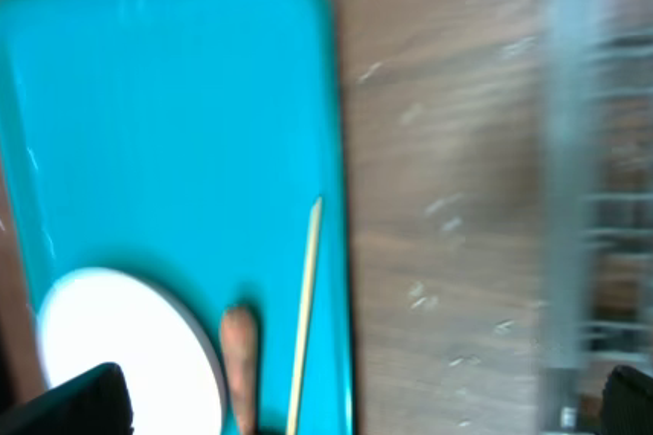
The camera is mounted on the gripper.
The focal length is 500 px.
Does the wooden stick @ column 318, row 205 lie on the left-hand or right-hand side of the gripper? Going by the photo, left.
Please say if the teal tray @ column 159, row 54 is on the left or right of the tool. left
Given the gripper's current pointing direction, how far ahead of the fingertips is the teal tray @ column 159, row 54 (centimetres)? Roughly 28.3 cm ahead of the tips.
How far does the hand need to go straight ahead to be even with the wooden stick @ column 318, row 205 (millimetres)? 224 mm ahead.
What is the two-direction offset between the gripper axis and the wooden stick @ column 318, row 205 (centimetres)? Shift 3.1 cm to the left and 6.0 cm down.
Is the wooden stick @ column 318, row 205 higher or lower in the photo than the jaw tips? In the photo, the wooden stick @ column 318, row 205 appears higher than the jaw tips.
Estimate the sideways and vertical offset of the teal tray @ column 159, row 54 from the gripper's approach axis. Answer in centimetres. The sideways and vertical offset from the gripper's axis to the teal tray @ column 159, row 54 is 14.4 cm to the left and 2.8 cm up.
